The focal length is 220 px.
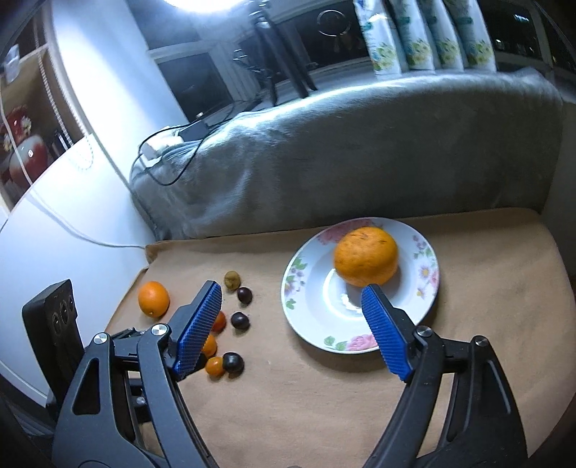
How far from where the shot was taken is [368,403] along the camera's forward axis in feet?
0.482

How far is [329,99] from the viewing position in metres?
0.210

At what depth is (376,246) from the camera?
21.3 cm

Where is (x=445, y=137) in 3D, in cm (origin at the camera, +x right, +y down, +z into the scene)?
(16.8, -9.8, 18.0)

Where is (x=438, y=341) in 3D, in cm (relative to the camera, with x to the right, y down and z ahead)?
(5.5, 4.2, 6.0)

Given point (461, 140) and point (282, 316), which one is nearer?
point (461, 140)

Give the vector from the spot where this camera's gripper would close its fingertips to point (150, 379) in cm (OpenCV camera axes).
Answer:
(-4.2, 0.8, -8.5)

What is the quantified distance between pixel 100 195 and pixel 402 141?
62.0 cm

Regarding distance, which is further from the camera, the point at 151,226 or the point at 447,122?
the point at 151,226

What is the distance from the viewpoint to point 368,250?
0.698ft

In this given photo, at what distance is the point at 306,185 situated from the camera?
0.916 feet

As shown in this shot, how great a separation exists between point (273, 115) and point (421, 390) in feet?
0.930

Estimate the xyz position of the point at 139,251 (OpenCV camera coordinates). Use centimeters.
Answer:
(-40.1, 6.1, 49.6)

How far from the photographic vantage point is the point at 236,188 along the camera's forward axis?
31.8 centimetres

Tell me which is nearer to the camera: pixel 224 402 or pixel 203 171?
pixel 224 402

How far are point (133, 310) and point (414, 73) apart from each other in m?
0.734

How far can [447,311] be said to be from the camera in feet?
0.573

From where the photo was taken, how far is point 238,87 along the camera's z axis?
2.910ft

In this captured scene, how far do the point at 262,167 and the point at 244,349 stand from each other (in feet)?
0.763

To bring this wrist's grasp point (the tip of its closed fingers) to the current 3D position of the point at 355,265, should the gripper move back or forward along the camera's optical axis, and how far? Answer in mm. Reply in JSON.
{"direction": "forward", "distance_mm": 87}

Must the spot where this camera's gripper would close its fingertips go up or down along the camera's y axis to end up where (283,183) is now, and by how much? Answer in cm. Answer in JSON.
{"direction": "up", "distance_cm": 9.5}

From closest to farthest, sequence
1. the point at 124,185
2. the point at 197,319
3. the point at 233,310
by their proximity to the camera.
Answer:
the point at 197,319 < the point at 233,310 < the point at 124,185

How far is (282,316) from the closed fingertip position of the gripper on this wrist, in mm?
155

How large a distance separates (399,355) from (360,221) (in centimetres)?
23.6

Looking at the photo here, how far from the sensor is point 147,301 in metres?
0.328

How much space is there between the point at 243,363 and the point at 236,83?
108.7 centimetres

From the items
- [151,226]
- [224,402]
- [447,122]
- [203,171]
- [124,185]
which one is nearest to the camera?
[447,122]
